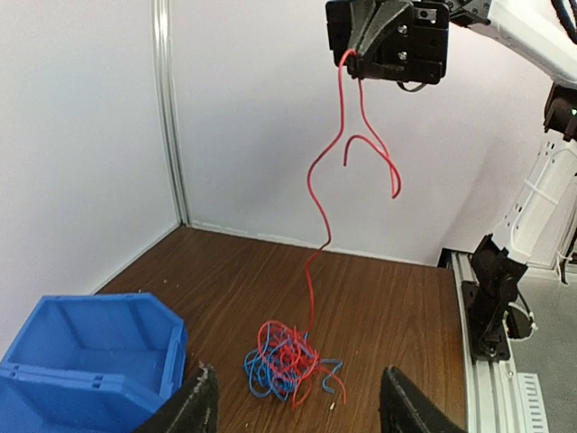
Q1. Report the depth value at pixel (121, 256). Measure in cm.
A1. about 64.6 centimeters

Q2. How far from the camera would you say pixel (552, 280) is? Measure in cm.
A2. about 51.5 centimeters

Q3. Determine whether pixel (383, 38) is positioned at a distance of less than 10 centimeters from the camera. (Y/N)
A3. N

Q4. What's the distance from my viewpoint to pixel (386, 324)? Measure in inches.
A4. about 18.6 inches

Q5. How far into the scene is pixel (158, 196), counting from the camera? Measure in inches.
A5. about 29.5 inches

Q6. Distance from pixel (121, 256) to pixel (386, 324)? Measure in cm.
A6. about 60.3 centimeters

